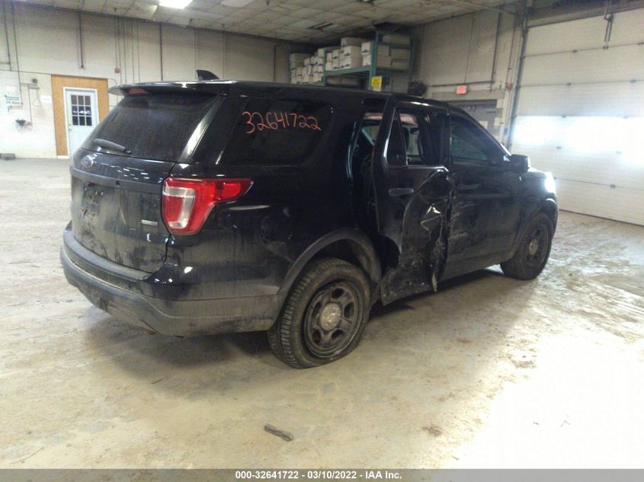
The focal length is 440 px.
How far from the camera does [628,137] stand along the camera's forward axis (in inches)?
322

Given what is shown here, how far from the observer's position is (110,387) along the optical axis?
2.42m

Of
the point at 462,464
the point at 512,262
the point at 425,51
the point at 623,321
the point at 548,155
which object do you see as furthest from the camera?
the point at 425,51

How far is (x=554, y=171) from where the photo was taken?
31.4 ft

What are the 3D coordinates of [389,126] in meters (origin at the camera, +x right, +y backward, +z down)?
(0.44, -2.87, -0.75)

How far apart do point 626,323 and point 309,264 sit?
2.86 metres

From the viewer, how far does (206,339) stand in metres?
3.01

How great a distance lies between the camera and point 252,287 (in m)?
2.27

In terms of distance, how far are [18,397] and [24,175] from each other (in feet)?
30.4

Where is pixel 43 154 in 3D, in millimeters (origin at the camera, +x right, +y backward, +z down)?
(-8529, -13453, -2633)

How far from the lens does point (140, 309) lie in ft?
7.07

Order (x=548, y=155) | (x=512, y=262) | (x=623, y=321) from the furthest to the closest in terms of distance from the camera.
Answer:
(x=548, y=155) > (x=512, y=262) > (x=623, y=321)

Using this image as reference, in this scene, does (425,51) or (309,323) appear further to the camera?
(425,51)

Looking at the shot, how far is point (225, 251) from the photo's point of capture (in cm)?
215

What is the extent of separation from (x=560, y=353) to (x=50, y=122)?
14.9 metres

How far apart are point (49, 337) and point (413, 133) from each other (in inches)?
113

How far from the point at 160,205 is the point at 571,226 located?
770cm

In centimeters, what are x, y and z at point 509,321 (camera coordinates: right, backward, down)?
(151, -354, 65)

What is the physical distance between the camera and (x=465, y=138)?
11.5ft

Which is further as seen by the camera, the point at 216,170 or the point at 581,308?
the point at 581,308

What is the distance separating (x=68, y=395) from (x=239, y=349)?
38.6 inches

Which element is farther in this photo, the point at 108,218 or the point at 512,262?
the point at 512,262

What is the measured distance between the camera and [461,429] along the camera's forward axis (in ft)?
7.32
